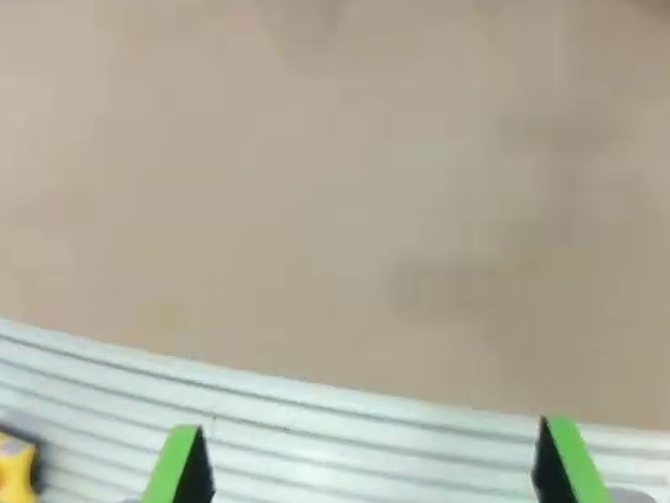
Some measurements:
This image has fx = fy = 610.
depth of the spot at pixel x=22, y=461 around 60.4 centimetres
Measure how far the spot at pixel x=22, y=461 and the spot at pixel x=527, y=91 are from each other. around 63.2 centimetres
I need the actual distance from the spot at pixel x=166, y=313 to the spot at pixel x=404, y=118, not the on-screen one. around 22.2 centimetres
Checking: how far is the spot at pixel x=404, y=118 from my camera right now? around 39.5 centimetres
For this image, determine the depth of the spot at pixel x=166, y=313. around 44.2 centimetres
Give an estimate of the distance between the spot at pixel x=490, y=129 and the spot at pixel x=159, y=24. around 24.6 centimetres
The spot at pixel x=527, y=91 — depth? around 37.8 centimetres
